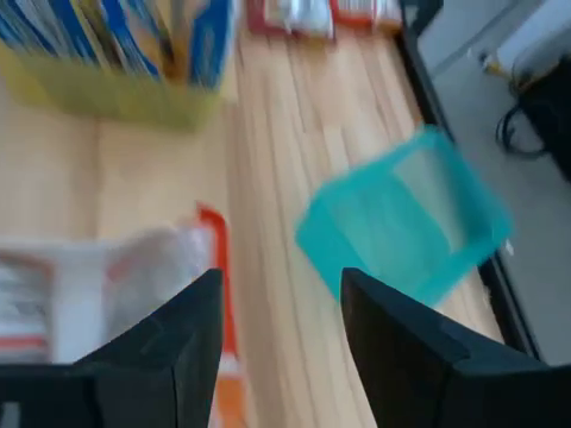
(1) How far does the yellow tray at <99, 89> lie from the point of view of this shot? Report lengths in cm.
Solution: 30.0 cm
(2) How far does the spot at pixel <242, 83> lie from the point of view of this shot? Report lengths in cm.
Solution: 42.5 cm
(3) How far does the spot at pixel <371, 120> lie from the point of view of this shot? Report lengths in cm.
Solution: 48.2 cm
(4) How far does the spot at pixel <207, 93> lie from the point of view of this shot? Report lengths in cm.
Solution: 31.6 cm
